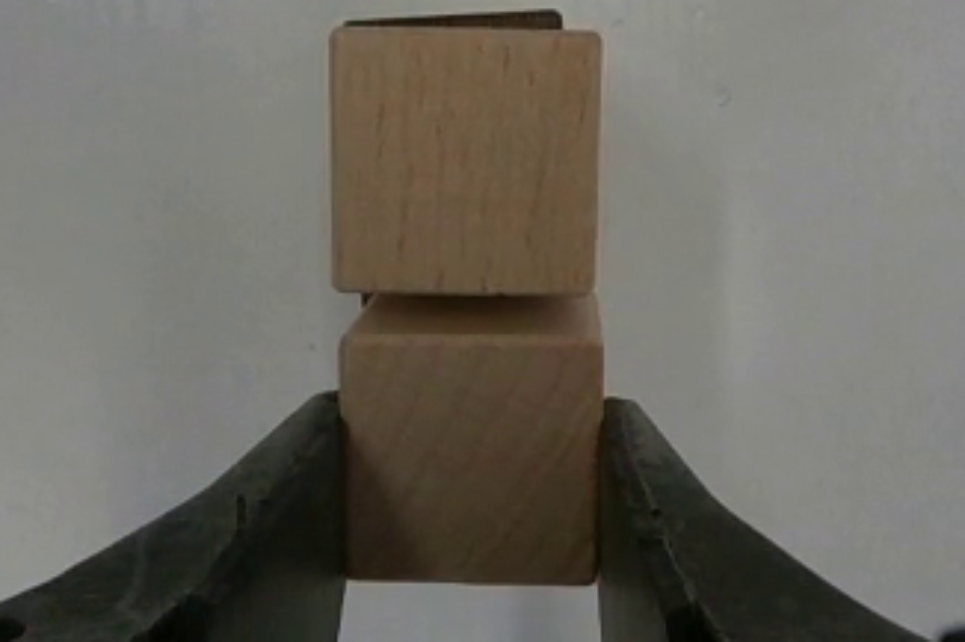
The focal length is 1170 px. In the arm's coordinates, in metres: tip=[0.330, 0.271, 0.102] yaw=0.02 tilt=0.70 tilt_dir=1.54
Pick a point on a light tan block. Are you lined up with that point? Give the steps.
Light tan block: pixel (469, 397)
Going straight down, the gripper lands at: (474, 424)
Offset right in the picture ≈ 0.000 m
Offset up in the picture ≈ 0.008 m
Picture right, in the arm's axes = (cos(yaw), sin(yaw)) = (cos(0.02), sin(0.02)) = (1.000, 0.020)
Picture up, in the arm's axes = (-sin(yaw), cos(yaw)) = (-0.020, 1.000)
Move = offset right · picture right + offset up · picture up = 0.000 · (1.000, 0.020) + 0.008 · (-0.020, 1.000) = (0.000, 0.008) m
Goal = tip + move = (0.330, 0.271) + (0.000, 0.008) = (0.330, 0.279) m
Length of the move = √(0.000² + 0.008²) = 0.008 m
Lined up (within 0.02 m)? 0.008 < 0.02, so yes
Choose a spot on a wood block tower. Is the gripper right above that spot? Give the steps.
Wood block tower: pixel (463, 116)
Going straight down, the gripper lands at: (474, 424)
Offset right in the picture ≈ 0.000 m
Offset up in the picture ≈ 0.040 m
Picture right, in the arm's axes = (cos(yaw), sin(yaw)) = (cos(0.02), sin(0.02)) = (1.000, 0.020)
Picture up, in the arm's axes = (-sin(yaw), cos(yaw)) = (-0.020, 1.000)
Move = offset right · picture right + offset up · picture up = 0.000 · (1.000, 0.020) + 0.040 · (-0.020, 1.000) = (-0.001, 0.040) m
Goal = tip + move = (0.330, 0.271) + (-0.001, 0.040) = (0.329, 0.311) m
Length of the move = √((-0.001)² + 0.040²) = 0.040 m
Lined up (within 0.02 m)? 0.040 ≥ 0.02, so no
